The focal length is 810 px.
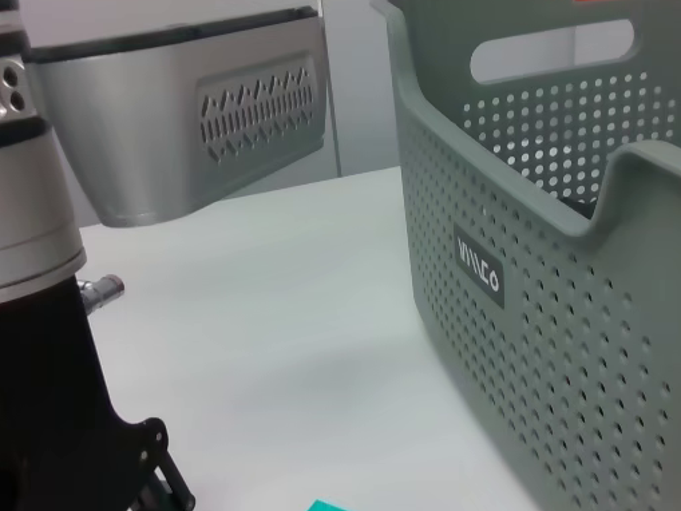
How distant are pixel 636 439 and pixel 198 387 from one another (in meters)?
0.278

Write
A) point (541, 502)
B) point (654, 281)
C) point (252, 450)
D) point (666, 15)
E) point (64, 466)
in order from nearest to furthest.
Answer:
point (654, 281), point (64, 466), point (541, 502), point (252, 450), point (666, 15)

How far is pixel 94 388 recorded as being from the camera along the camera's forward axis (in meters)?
0.267

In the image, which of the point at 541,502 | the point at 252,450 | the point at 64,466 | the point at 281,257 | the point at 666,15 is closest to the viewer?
the point at 64,466

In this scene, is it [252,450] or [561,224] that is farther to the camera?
[252,450]

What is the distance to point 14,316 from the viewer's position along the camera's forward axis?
0.241 meters

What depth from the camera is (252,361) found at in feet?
1.602

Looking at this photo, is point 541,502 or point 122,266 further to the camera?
point 122,266

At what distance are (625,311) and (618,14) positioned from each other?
30.0 centimetres

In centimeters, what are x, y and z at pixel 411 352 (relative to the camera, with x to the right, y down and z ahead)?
(4.2, 5.8, 47.8)

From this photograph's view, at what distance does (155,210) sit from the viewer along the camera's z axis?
27.6 cm

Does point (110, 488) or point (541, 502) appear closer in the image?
point (110, 488)

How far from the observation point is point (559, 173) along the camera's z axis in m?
0.532

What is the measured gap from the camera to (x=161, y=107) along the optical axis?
10.35 inches

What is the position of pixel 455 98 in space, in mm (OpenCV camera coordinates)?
(70, -95, 492)

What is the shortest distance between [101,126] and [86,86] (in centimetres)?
1.3

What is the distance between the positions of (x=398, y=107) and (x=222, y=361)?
18.5cm

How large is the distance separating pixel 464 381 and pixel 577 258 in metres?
0.160

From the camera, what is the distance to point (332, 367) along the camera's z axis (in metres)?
0.473

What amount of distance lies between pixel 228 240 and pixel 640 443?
43.6 centimetres

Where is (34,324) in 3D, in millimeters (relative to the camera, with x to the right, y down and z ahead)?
(-90, 20, 245)

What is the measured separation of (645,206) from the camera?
0.718ft

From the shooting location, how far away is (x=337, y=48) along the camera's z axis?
779 millimetres
